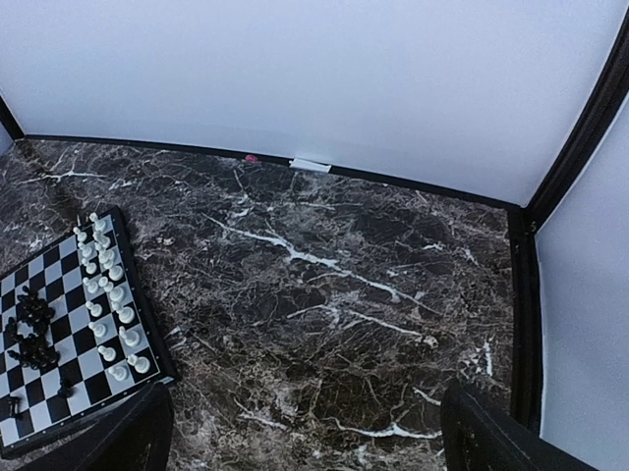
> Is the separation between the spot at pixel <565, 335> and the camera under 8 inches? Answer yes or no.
No.
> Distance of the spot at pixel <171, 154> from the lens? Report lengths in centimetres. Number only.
52.9
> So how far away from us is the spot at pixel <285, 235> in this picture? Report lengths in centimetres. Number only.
42.4
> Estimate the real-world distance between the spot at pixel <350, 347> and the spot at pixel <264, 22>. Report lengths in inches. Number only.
15.4
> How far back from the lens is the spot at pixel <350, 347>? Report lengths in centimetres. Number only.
33.8
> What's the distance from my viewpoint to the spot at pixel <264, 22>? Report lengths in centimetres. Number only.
35.4
